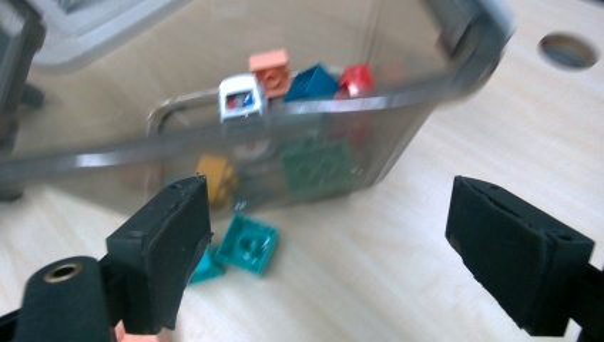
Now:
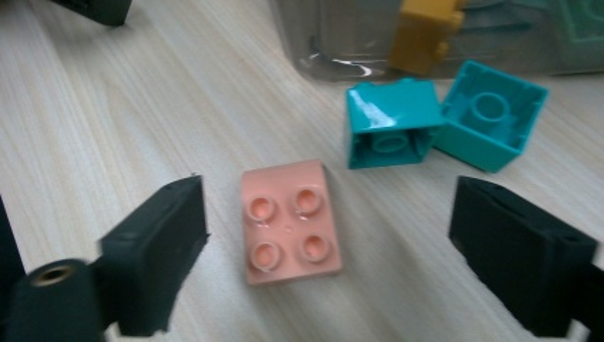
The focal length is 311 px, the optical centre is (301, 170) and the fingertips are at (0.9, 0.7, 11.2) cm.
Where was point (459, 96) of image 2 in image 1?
[230, 240]
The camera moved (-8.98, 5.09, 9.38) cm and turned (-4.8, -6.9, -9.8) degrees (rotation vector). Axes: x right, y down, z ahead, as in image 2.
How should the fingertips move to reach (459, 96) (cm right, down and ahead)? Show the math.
Match in image 1: (230, 240)
Lens distortion: small
With the camera's turn undone = (230, 240) rotated by (4.8, 6.9, 9.8) degrees = (261, 203)
Shift in x = 261 − 459 = -198 px
Pixels from centre = 261 − 301 = -40 px
Depth = (focal length × move right − pixels from centre × move ahead) / shift = (311 × (-8.98) − (-40) × 9.38) / (-198) = (-2792.78 − (-375.2)) / (-198) = -2417.58 / (-198) = 12.2 cm
Right of the camera = (x − centre x) × depth / focal length = (459 − 301) × 12.2 / 311 = 6.2 cm
Down from the camera = (y − centre y) × depth / focal length = (96 − 170) × 12.2 / 311 = -2.9 cm
Offset = (right, down, depth) − fingertips = (6.2, -2.9, 12.2) − (0.9, 0.7, 11.2) = (5.3, -3.6, 1.0) cm
If I closed now, would that point be between the fingertips? no
